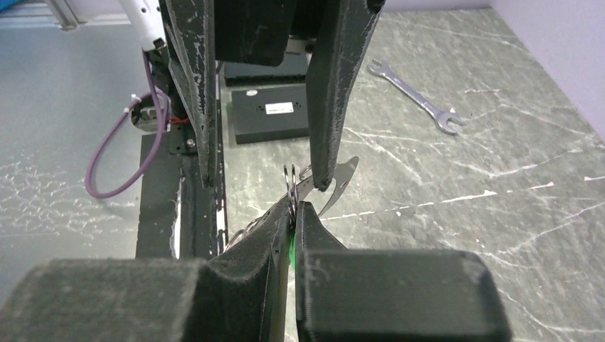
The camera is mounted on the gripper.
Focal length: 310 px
The z-distance from the camera to the point at (316, 91) is fifteen centimetres.
In this image, the depth of the point at (17, 152) is roughly forty-seven centimetres.
Of the point at (449, 68) and the point at (586, 167), the one nearer the lens is the point at (586, 167).
distance from the point at (449, 68) to the point at (17, 152) is roughly eighty centimetres
The z-distance from the camera to the point at (28, 99) is fifty-three centimetres.
In camera coordinates, the point at (145, 307) has a depth of three centimetres.
